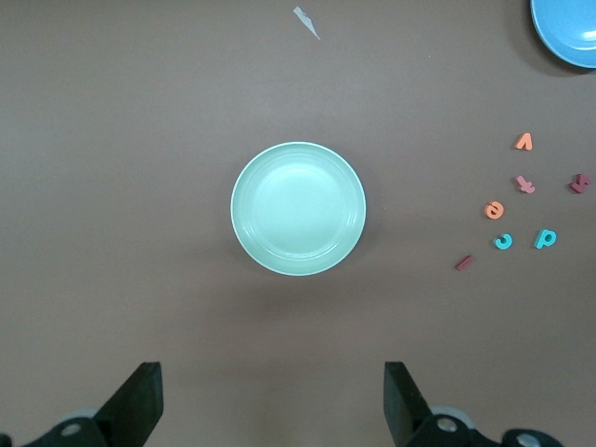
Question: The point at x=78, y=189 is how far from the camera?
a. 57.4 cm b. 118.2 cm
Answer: a

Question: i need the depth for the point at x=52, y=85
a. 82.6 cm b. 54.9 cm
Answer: b

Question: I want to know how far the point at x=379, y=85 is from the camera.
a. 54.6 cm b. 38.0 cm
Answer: a

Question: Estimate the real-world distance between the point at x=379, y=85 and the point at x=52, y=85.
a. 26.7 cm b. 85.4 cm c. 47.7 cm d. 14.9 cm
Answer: c

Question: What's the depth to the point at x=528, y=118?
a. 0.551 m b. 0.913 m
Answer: a

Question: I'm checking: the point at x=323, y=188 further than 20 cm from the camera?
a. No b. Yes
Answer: b

